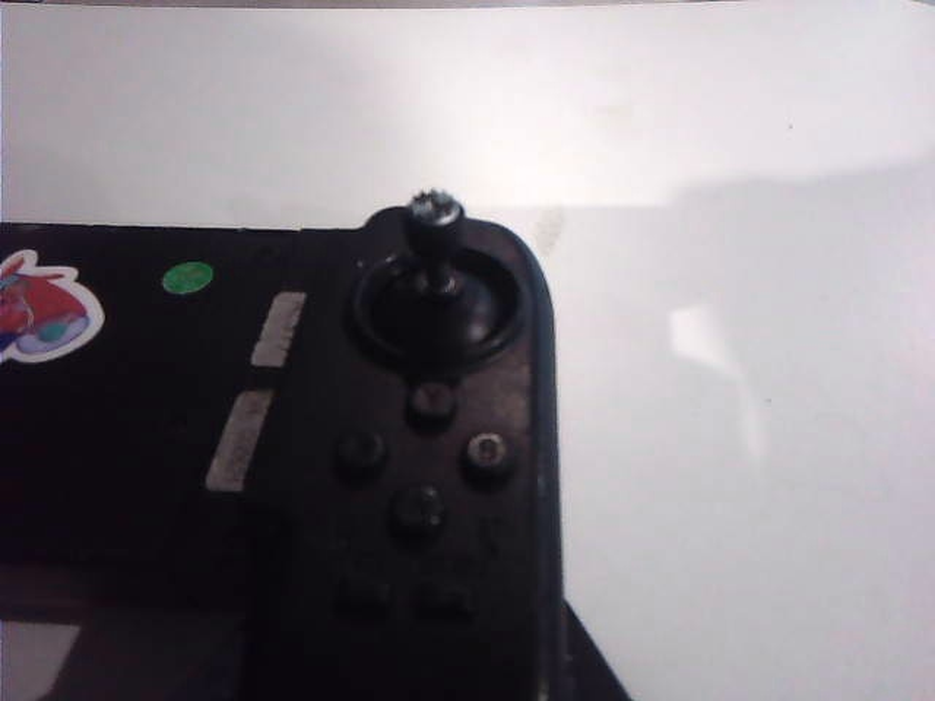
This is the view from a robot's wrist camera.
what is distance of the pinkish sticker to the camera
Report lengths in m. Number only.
0.133

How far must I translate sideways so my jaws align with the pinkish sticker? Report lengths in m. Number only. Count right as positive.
-0.077

